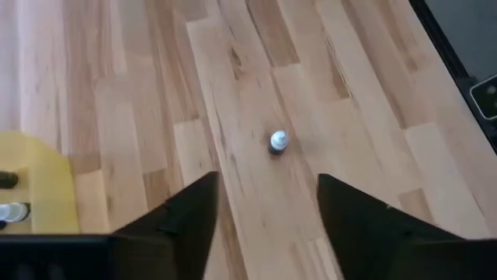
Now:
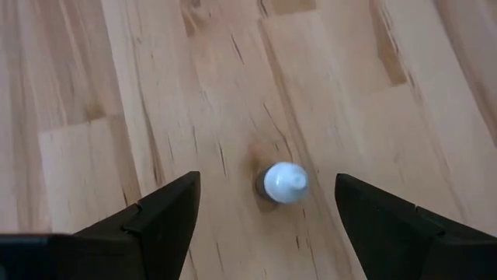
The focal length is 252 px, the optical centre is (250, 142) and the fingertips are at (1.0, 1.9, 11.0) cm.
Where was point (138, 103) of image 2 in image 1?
[214, 110]
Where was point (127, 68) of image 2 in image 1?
[208, 95]
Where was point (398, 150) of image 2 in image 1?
[344, 131]
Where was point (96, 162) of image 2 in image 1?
[197, 137]
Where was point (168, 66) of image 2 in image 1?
[226, 94]
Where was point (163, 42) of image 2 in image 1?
[224, 83]
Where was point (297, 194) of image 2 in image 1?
[286, 144]
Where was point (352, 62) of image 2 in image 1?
[319, 88]
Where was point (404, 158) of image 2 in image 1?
[347, 135]
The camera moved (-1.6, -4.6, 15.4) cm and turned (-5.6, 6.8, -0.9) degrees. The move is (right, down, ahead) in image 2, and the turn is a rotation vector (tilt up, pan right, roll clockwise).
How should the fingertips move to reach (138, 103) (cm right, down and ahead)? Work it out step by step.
Same point in image 1: (214, 110)
Lens distortion: small
With the camera's turn undone = (214, 110) rotated by (5.6, -6.8, 0.9) degrees = (183, 83)
Shift in x = 183 - 138 = 45 px
Pixels from centre = 183 - 250 = -67 px
Depth = (focal length × move right - pixels from centre × move ahead) / shift = (252 × (-1.6) - (-67) × 15.4) / 45 = (-403.2 - (-1031.8)) / 45 = 628.6 / 45 = 14.0 cm
Right of the camera = (x - centre x) × depth / focal length = (138 - 250) × 14.0 / 252 = -6.2 cm
Down from the camera = (y - centre y) × depth / focal length = (103 - 142) × 14.0 / 252 = -2.2 cm
From the fingertips = (right, down, depth) - fingertips = (-6.2, -2.2, 14.0) - (1.0, 1.9, 11.0) = (-7.2, -4.1, 3.0) cm
Between the fingers? no
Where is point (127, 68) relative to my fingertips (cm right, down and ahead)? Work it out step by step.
Same point in image 1: (208, 95)
Lens distortion: small
With the camera's turn undone = (208, 95) rotated by (5.6, -6.8, 0.9) degrees = (176, 66)
Shift in x = 176 - 127 = 49 px
Pixels from centre = 176 - 250 = -74 px
Depth = (focal length × move right - pixels from centre × move ahead) / shift = (252 × (-1.6) - (-74) × 15.4) / 49 = (-403.2 - (-1139.6)) / 49 = 736.4 / 49 = 15.0 cm
Right of the camera = (x - centre x) × depth / focal length = (127 - 250) × 15.0 / 252 = -7.3 cm
Down from the camera = (y - centre y) × depth / focal length = (68 - 142) × 15.0 / 252 = -4.4 cm
From the fingertips = (right, down, depth) - fingertips = (-7.3, -4.4, 15.0) - (1.0, 1.9, 11.0) = (-8.3, -6.3, 4.0) cm
Between the fingers? no
